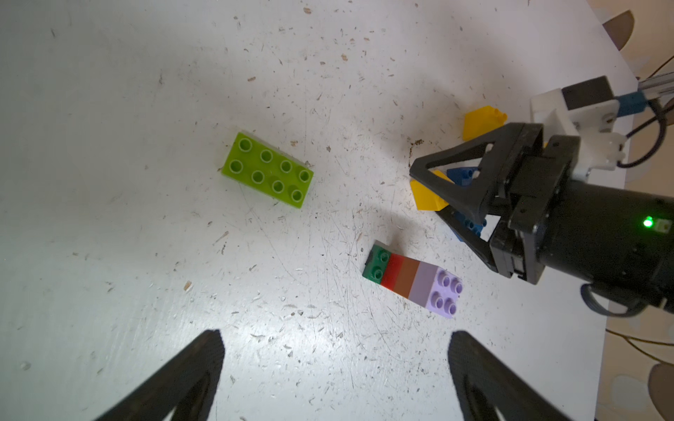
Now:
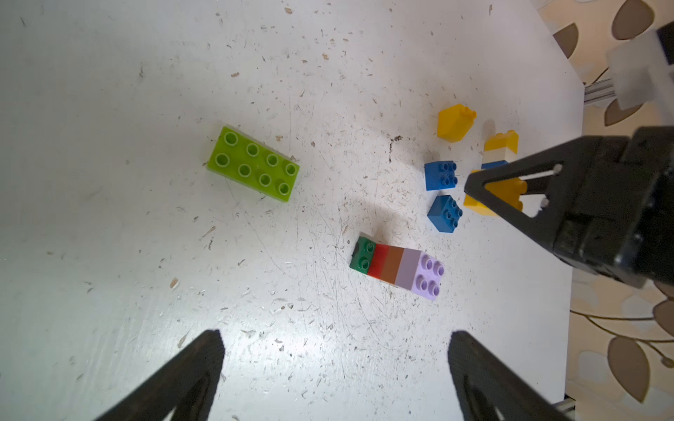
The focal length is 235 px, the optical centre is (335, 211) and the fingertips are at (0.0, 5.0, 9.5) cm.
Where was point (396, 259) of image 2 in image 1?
[411, 272]
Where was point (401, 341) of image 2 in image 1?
[414, 354]
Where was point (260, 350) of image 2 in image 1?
[269, 355]
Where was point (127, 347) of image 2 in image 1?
[143, 345]
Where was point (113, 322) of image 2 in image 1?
[130, 321]
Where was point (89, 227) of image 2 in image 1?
[109, 230]
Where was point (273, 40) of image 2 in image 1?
[291, 42]
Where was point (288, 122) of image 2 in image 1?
[304, 126]
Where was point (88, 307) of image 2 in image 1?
[108, 306]
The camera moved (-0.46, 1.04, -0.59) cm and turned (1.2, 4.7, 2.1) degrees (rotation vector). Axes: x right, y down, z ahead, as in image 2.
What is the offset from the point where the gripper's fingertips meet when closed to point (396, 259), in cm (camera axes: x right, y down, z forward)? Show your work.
Match in image 1: (411, 272)
Lens distortion: small
Corrected for the turn = (411, 272) rotated by (-1.2, -4.7, -2.1) degrees = (393, 273)
Shift in y = 273 − 259 = 14 px
Pixels from centre = 273 − 211 = 62 px
Depth = (focal length × move down − pixels from centre × move ahead) / shift = (235 × 1.04 − 62 × (-0.59)) / 14 = (244.4 − (-36.58)) / 14 = 280.98 / 14 = 20.1 cm
Right of the camera ≈ 5.2 cm
Down from the camera ≈ 3.9 cm
Offset = (right, down, depth) − fingertips = (5.2, 3.9, 20.1) − (0.0, 5.0, 9.5) = (5.2, -1.1, 10.6) cm
Would closing now pinch that exact spot? no
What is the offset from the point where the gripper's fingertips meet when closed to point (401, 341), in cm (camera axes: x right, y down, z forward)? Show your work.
Match in image 1: (414, 354)
Lens distortion: small, but non-square pixels can throw off triangulation
Depth ≈ 26.8 cm
Right of the camera ≈ 7.5 cm
Down from the camera ≈ 14.0 cm
Offset = (right, down, depth) − fingertips = (7.5, 14.0, 26.8) − (0.0, 5.0, 9.5) = (7.5, 9.0, 17.3) cm
Would closing now pinch that exact spot? no
